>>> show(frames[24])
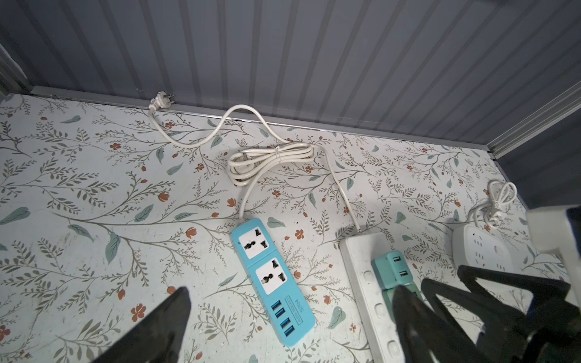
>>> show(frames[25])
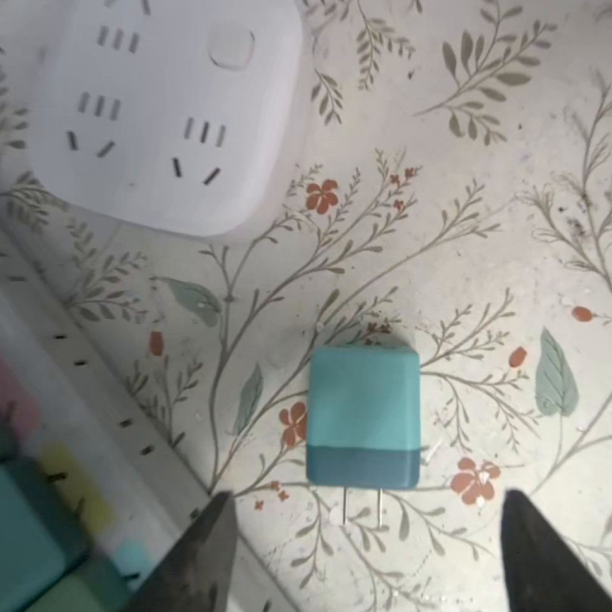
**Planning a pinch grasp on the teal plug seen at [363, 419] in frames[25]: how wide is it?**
4.0 cm

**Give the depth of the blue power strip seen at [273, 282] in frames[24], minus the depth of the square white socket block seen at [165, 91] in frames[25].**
11.6 cm

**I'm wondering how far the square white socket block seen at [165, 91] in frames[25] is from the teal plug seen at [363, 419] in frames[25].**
13.5 cm

